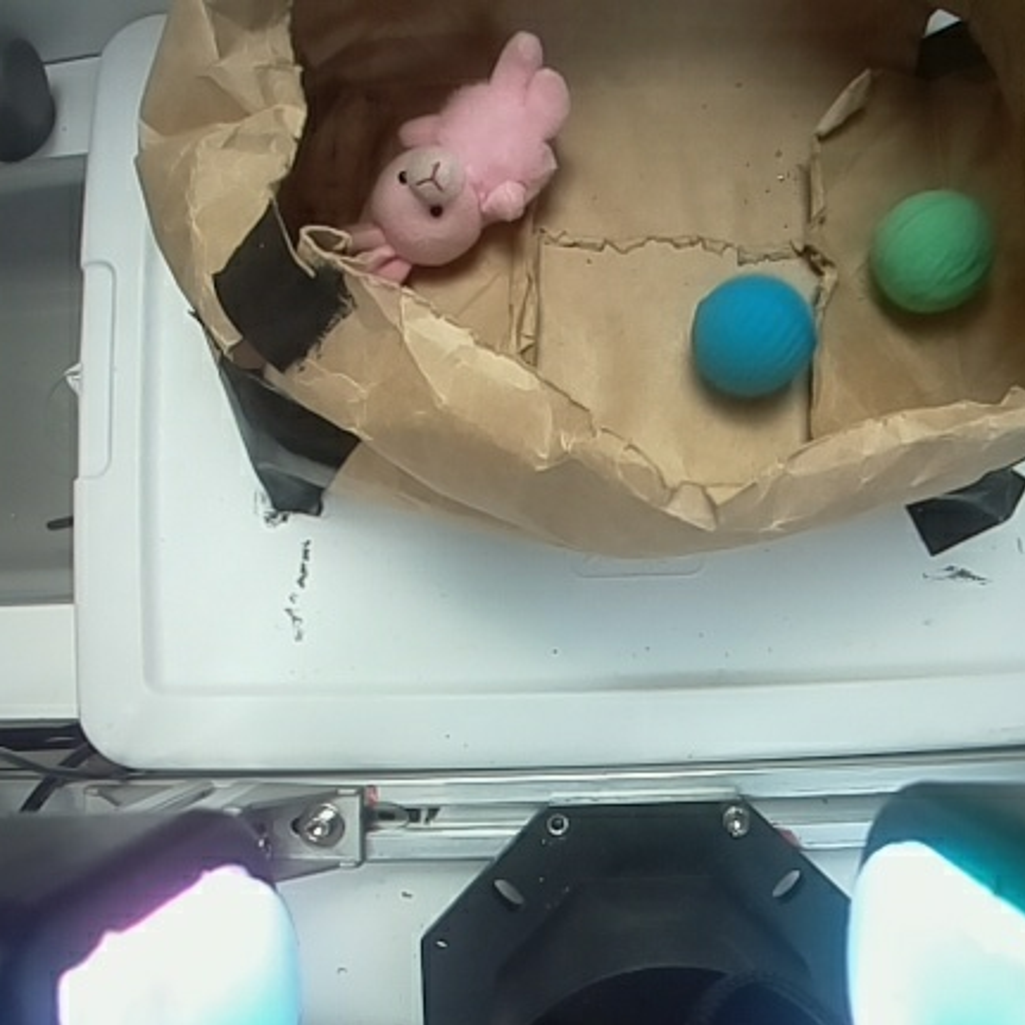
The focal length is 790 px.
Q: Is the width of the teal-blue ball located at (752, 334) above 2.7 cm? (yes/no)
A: yes
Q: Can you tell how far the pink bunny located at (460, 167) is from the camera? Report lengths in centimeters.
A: 25.9 cm
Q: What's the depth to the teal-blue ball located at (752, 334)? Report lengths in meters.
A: 0.264 m
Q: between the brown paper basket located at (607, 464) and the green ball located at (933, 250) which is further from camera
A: the green ball
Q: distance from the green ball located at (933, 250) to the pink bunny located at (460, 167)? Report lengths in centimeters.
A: 16.2 cm
